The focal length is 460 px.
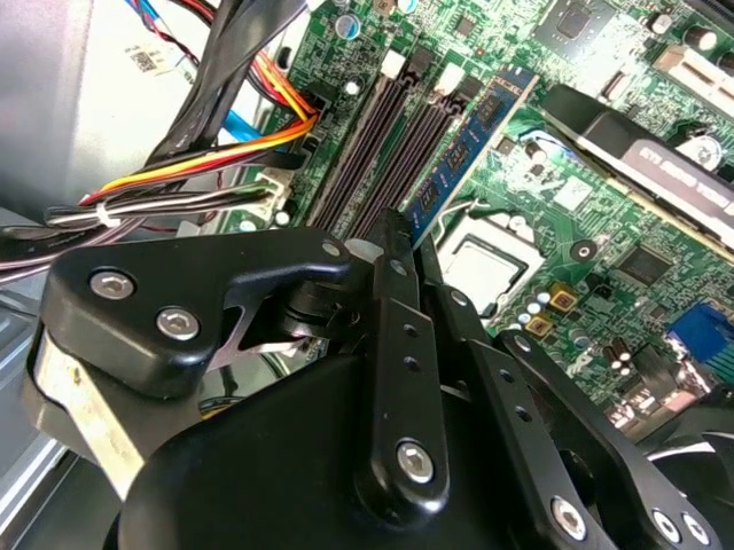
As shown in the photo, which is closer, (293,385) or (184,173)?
(293,385)

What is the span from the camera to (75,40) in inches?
7.90

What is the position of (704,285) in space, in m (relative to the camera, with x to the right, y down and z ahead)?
(0.165, 0.007, 0.219)

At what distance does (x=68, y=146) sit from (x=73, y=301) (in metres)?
0.201

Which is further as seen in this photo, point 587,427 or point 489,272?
point 489,272

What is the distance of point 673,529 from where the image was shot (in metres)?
0.080

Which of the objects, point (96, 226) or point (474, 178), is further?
point (474, 178)

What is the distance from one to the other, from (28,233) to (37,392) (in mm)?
103

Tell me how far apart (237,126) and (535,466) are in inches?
5.47

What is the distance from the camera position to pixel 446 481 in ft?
0.214

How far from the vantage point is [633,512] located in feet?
0.268

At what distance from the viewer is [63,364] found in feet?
0.240

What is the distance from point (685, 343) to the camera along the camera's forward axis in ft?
0.730

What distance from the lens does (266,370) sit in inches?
11.21

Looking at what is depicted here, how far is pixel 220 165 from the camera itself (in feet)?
0.509

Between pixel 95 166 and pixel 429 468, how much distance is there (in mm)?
235

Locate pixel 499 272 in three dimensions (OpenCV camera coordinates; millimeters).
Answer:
(64, 0, 217)

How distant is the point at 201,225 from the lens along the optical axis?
0.232 metres

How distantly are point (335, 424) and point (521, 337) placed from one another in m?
0.073

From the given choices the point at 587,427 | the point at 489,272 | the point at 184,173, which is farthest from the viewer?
the point at 489,272

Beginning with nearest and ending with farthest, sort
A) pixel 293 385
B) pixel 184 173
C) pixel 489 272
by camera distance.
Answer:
pixel 293 385, pixel 184 173, pixel 489 272

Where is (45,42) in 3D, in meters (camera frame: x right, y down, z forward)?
(-0.144, -0.103, 0.203)

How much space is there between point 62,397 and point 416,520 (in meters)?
0.061
